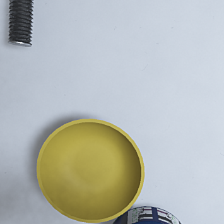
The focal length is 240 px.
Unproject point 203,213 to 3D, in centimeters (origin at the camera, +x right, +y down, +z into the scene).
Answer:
(9.5, 10.5, 23.5)

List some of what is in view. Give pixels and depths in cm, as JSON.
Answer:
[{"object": "bowl", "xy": [90, 170], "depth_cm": 23.7}]

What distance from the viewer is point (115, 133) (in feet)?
0.713

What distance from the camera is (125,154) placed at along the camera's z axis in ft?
0.744

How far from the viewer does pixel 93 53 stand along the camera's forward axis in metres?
0.229

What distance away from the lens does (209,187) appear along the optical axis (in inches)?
9.10

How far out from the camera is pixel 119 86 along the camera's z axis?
229 mm

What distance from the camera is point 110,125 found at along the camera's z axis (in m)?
0.206

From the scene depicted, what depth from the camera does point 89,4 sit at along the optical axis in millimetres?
224

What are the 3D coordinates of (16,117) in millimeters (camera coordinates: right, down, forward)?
(-94, 5, 243)

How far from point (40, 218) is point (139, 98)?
0.164 meters

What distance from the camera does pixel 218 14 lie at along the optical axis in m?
0.213
